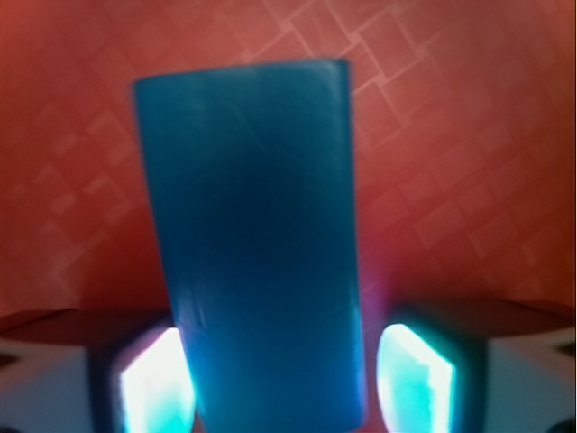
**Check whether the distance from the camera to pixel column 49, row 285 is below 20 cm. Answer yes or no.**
Yes

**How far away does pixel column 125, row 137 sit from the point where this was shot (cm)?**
6.1 cm

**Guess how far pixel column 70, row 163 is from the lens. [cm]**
6.2 cm

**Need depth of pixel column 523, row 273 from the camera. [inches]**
2.5 in

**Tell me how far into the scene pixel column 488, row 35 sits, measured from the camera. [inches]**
2.1 in

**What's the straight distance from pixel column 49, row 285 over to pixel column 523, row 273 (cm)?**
11.2 cm

